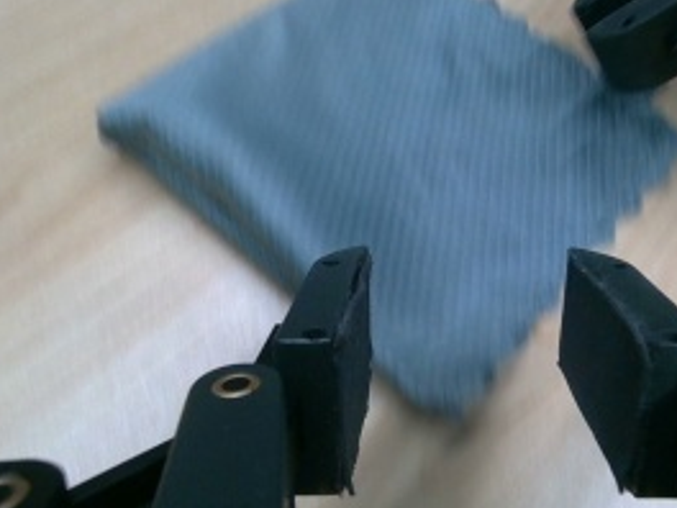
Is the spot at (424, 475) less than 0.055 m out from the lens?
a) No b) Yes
a
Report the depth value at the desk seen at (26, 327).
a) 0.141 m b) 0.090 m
a
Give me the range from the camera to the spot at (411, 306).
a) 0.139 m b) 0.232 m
a
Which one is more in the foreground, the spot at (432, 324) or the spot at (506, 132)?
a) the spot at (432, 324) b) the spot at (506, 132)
a
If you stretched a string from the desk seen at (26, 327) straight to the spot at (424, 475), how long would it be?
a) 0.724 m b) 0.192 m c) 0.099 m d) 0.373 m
c
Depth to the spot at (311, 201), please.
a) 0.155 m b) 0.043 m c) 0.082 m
a
